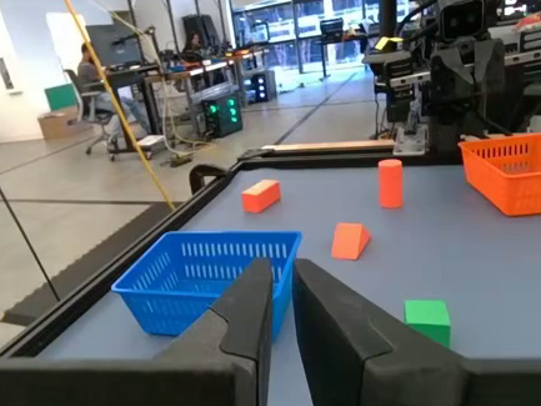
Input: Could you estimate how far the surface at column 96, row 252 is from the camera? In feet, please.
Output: Roughly 8.4 feet.
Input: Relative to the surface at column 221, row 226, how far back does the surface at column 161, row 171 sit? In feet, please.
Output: 11.7 feet.
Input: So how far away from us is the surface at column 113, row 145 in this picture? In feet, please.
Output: Looks like 16.1 feet.
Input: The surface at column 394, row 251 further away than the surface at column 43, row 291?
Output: no
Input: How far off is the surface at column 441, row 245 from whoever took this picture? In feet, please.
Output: Looks like 1.5 feet.
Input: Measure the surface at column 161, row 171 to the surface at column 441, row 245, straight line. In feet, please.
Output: About 12.9 feet apart.
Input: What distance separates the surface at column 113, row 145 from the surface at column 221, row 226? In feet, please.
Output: I get 15.7 feet.
